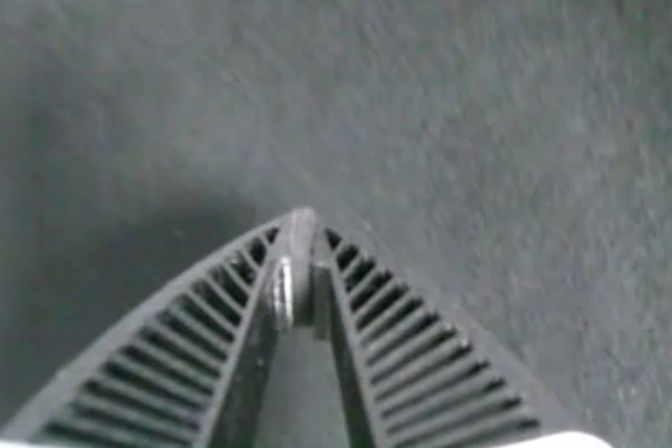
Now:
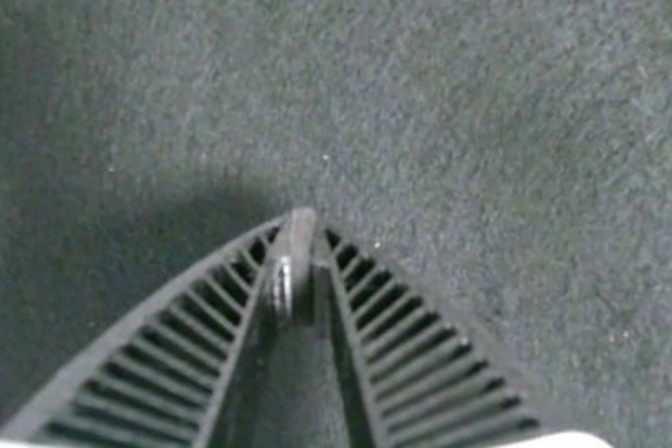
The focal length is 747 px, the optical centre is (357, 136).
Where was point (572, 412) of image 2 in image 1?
out of view
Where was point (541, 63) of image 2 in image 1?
[555, 146]
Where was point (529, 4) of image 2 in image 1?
[546, 95]
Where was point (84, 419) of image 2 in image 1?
on the gripper
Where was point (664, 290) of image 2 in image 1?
[666, 350]
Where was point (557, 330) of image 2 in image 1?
[571, 384]
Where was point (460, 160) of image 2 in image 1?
[484, 230]
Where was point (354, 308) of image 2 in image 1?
on the gripper
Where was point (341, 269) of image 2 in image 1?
on the gripper
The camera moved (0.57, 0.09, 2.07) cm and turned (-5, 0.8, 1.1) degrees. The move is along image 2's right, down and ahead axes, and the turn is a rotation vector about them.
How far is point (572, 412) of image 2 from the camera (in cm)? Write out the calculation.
Same point in image 1: out of view, so can't triangulate
Depth ≈ 13.3 cm
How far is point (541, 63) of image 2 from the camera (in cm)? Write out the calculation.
Same point in image 1: (555, 146)
Lens distortion: small
Corrected for the turn = (555, 146) rotated by (5, -0.8, -1.1) degrees = (544, 77)
Disparity in y = 77 - 63 = 14 px
Pixels from centre = 77 - 136 = -59 px
Depth = (focal length × move down - pixels from centre × move ahead) / disparity = (747 × 0.09 - (-59) × 2.07) / 14 = (67.23 - (-122.13)) / 14 = 189.36 / 14 = 13.5 cm
